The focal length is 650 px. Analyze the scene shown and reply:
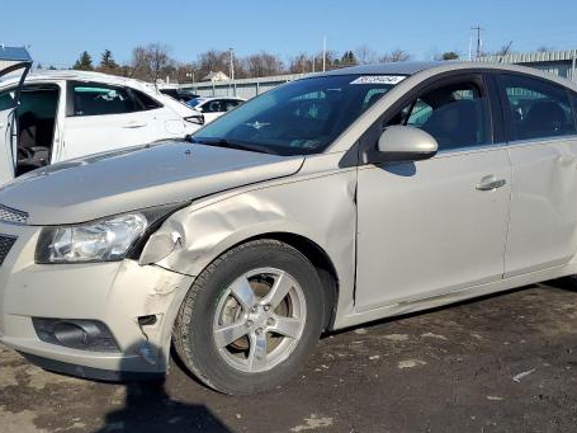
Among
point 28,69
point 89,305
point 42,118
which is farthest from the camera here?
point 42,118

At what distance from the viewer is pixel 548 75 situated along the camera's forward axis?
15.0 ft

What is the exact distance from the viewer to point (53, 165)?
12.8ft

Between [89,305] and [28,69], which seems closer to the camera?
[89,305]

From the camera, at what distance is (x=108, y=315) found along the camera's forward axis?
2877 mm

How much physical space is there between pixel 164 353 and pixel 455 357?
1719 mm

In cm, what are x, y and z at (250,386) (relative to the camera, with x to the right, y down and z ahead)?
(-19, 84, 323)

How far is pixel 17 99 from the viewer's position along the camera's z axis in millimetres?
6396

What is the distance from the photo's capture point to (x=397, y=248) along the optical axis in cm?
354

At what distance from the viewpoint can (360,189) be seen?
341cm

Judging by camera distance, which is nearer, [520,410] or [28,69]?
[520,410]

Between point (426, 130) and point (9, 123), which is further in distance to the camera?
point (9, 123)

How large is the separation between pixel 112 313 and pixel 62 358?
36 centimetres

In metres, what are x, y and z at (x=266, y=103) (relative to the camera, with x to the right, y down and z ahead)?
(-0.15, -0.77, 4.48)

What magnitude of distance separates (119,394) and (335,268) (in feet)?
4.16

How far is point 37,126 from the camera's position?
7903 millimetres

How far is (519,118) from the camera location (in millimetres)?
4169

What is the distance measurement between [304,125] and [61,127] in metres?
4.30

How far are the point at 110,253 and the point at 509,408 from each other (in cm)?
201

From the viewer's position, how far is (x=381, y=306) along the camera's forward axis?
3585 mm

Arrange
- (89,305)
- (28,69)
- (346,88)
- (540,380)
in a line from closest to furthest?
(89,305)
(540,380)
(346,88)
(28,69)

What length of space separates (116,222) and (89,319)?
0.44 metres

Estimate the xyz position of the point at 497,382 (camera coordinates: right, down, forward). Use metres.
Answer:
(1.10, 0.88, 3.40)
